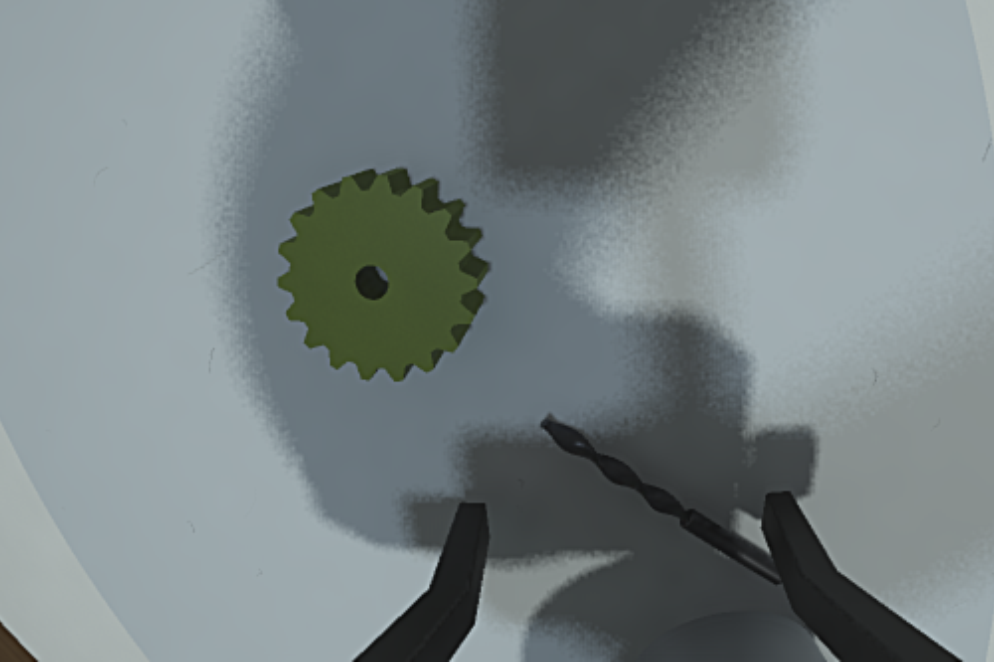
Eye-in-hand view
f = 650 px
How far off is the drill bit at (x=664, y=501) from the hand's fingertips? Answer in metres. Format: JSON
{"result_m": 0.010}

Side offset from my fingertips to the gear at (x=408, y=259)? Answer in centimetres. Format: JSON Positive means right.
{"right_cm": -4.4}

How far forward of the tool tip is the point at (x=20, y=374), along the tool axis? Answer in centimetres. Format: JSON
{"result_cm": 1.2}

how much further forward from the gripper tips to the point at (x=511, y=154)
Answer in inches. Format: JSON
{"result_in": 0.3}

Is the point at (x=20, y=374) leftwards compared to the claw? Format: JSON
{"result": true}

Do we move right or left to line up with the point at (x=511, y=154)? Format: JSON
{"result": "left"}

